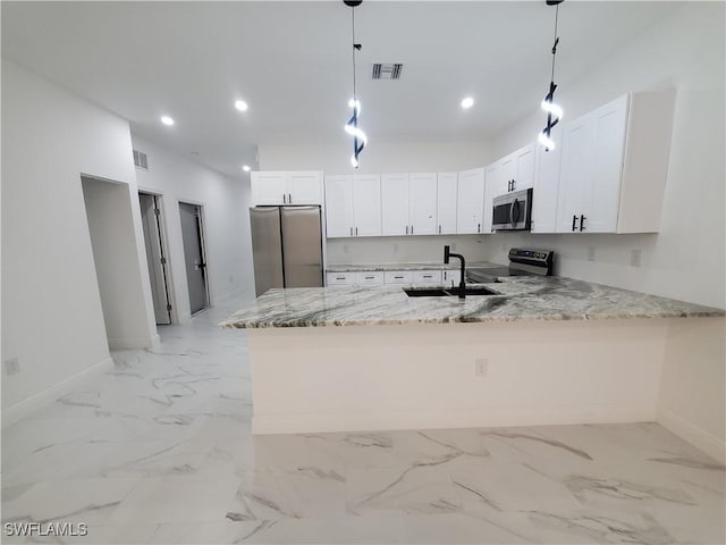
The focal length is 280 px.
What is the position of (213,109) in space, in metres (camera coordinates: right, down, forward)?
(-1.66, -1.81, 3.07)

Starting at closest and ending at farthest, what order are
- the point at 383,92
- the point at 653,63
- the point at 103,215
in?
1. the point at 653,63
2. the point at 383,92
3. the point at 103,215

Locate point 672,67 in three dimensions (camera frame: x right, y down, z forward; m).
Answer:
(2.11, -1.40, 1.89)

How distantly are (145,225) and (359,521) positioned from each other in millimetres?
4860

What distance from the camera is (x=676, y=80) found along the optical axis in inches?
73.6

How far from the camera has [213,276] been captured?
567cm

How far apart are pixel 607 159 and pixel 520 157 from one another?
115 centimetres

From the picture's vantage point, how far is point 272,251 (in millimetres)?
3822

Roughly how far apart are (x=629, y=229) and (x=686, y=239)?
0.95 feet

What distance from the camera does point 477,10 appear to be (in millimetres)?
1823

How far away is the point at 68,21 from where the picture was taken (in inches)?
72.2

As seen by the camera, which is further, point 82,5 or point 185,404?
point 185,404

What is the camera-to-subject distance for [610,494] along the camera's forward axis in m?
1.46

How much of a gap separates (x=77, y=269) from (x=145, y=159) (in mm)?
1983

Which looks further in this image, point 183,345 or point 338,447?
point 183,345

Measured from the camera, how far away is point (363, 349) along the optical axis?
1.89 metres

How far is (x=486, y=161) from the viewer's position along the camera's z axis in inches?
175

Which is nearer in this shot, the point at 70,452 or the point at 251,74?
the point at 70,452

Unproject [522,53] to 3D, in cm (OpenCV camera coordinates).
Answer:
(130, -178, 225)

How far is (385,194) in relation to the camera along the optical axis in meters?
4.19

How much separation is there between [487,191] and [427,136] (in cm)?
121

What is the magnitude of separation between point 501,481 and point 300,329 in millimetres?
1464

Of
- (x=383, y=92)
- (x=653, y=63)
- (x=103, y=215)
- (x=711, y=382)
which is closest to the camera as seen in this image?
(x=711, y=382)
